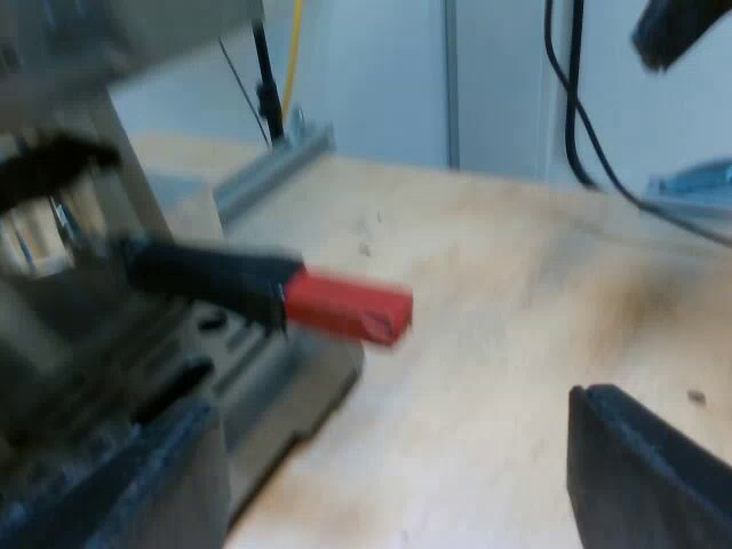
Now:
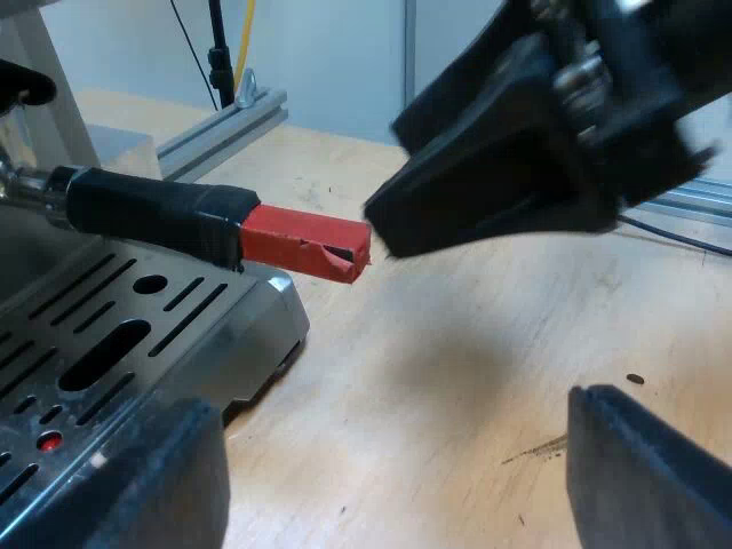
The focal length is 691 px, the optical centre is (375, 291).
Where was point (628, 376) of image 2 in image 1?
[689, 393]
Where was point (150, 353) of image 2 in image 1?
[213, 388]
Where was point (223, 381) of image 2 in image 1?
[284, 413]
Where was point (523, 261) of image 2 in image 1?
[575, 281]
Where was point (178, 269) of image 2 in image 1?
hidden
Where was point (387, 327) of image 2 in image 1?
[441, 353]
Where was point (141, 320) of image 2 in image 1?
[205, 357]
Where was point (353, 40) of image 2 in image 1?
[397, 69]
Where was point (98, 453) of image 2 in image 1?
hidden
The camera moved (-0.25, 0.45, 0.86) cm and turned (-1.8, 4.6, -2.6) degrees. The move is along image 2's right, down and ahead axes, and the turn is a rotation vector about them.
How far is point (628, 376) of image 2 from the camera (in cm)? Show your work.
In image 1: (689, 393)
Lens distortion: small
Corrected for the turn = (689, 393) rotated by (1.8, -4.6, 2.6) degrees = (619, 380)
Shift in x = 619 − 628 = -9 px, too small to triangulate
Estimated depth ≈ 41.0 cm
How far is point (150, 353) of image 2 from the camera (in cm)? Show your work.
In image 1: (213, 388)
Lens distortion: small
Corrected for the turn = (213, 388) rotated by (1.8, -4.6, 2.6) degrees = (150, 359)
Shift in y = 359 − 353 = 6 px, too small to triangulate
Estimated depth ≈ 34.8 cm
